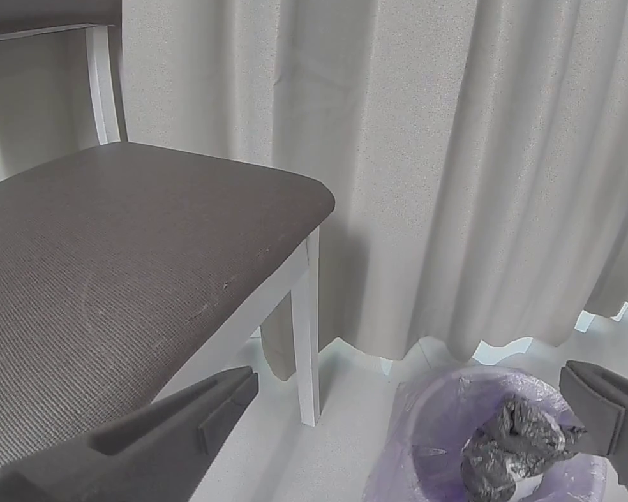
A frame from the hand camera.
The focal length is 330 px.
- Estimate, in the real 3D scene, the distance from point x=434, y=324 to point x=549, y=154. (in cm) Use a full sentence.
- Measured in 3D, the distance from point x=434, y=324 to point x=549, y=154 is 42.0 cm.
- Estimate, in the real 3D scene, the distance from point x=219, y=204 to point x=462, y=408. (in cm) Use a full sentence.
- Measured in 3D, the distance from point x=219, y=204 to point x=462, y=408 is 37.0 cm.
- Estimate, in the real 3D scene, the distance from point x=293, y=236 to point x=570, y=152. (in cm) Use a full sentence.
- Measured in 3D, the distance from point x=293, y=236 to point x=570, y=152 is 47.3 cm.
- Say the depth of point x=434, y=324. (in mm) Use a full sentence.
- Point x=434, y=324 has a depth from the camera of 678 mm.
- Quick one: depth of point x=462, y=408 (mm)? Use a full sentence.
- From where the picture was taken, point x=462, y=408 is about 378 mm away.
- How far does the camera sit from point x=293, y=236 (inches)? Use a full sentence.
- From the lens, point x=293, y=236 is about 10.4 in away.
